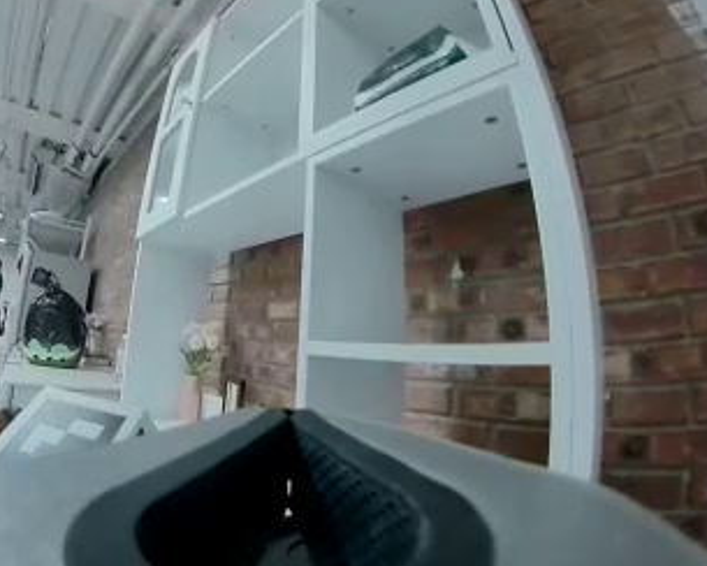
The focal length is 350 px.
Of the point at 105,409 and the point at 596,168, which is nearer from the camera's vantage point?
the point at 105,409

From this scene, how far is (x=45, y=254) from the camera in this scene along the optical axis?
219.5cm

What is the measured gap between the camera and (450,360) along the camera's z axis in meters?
0.31

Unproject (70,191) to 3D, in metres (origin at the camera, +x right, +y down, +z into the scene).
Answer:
(-3.368, -1.013, 3.254)

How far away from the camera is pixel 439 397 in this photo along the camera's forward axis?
2.075 feet

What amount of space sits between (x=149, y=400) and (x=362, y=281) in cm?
77.3

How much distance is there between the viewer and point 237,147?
2.767 feet

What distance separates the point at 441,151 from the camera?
41.6 cm

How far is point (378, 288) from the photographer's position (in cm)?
54.2

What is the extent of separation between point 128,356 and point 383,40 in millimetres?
1007

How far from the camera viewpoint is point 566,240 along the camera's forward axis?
259 millimetres

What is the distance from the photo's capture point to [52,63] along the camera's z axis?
6.026 ft

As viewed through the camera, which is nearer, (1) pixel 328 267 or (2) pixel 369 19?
(1) pixel 328 267

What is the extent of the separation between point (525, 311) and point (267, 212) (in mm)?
509

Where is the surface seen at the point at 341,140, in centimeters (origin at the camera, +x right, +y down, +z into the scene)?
(-1.1, -17.9, 41.9)

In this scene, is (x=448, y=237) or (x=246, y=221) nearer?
(x=448, y=237)

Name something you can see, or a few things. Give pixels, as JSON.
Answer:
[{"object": "brick wall", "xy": [661, 221]}]

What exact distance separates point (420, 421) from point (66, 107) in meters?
3.86
